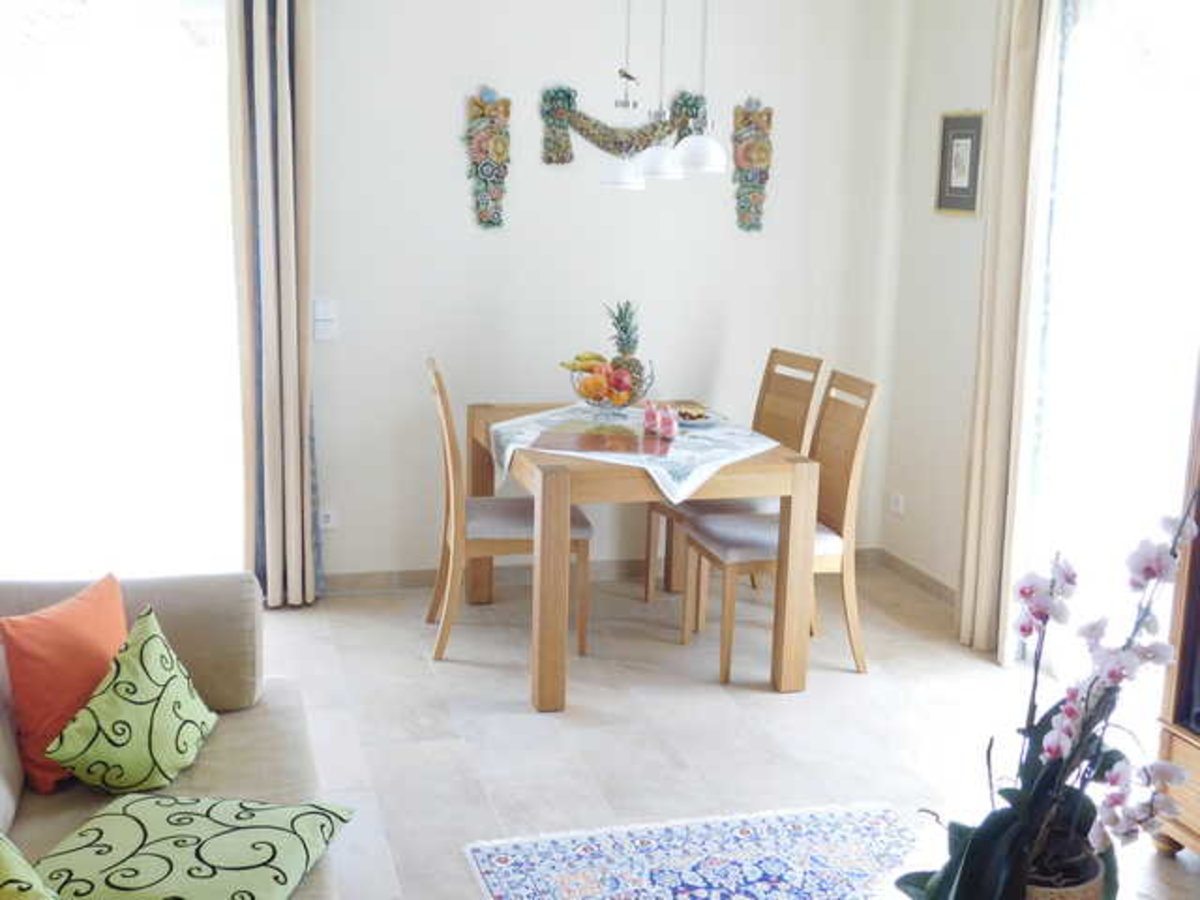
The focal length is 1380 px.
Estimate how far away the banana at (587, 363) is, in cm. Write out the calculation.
Endpoints: (561, 363), (608, 361)
Real span ≈ 17.7 cm
Span in the image = √((608 - 561)² + (363 - 361)²) = 47 px
Depth = focal length × real span / span in the image = 1380 × 17.7 / 47 = 519.7 cm
